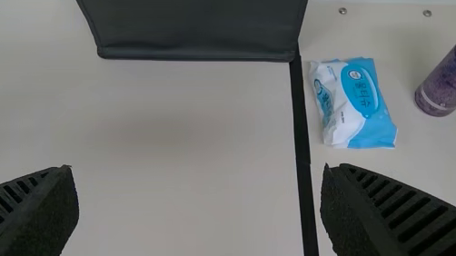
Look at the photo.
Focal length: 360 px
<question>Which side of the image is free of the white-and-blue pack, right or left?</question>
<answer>left</answer>
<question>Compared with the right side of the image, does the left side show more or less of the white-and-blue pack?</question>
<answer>less</answer>
